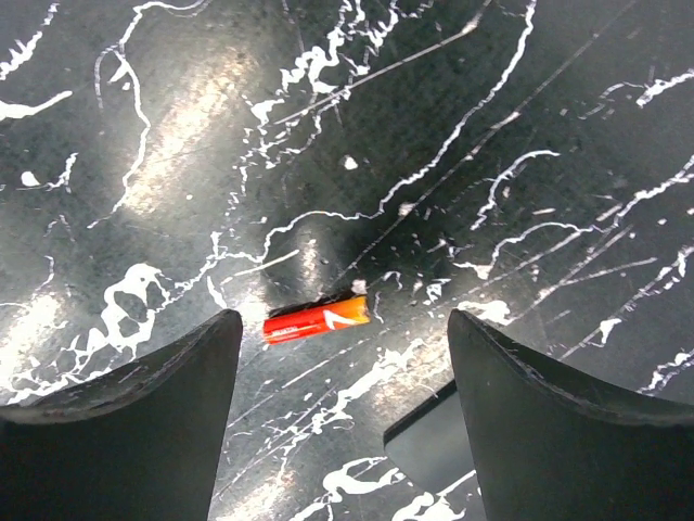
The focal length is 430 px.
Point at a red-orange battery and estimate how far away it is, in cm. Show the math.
Pixel: (338, 315)
Opposite edges: (263, 333), (367, 308)
Apparent size = √((367 − 263)² + (333 − 308)²) = 107 px
Actual size ≈ 4.3 cm
Distance = focal length × actual size ÷ apparent size = 430 × 4.3 ÷ 107 = 17.3 cm
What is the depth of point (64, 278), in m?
0.177
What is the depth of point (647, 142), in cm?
15.0
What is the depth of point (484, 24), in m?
0.141
